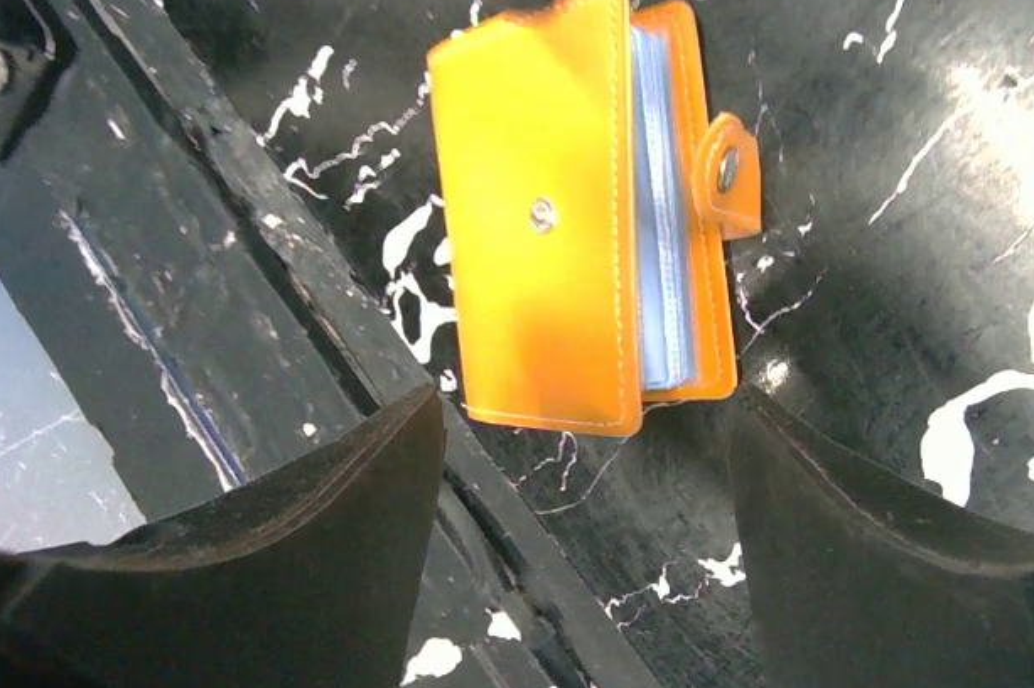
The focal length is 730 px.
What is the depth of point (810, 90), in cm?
18.3
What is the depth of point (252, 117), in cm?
26.0
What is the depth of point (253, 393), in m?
0.273
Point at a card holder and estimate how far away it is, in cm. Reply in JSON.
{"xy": [597, 179], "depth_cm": 16.8}
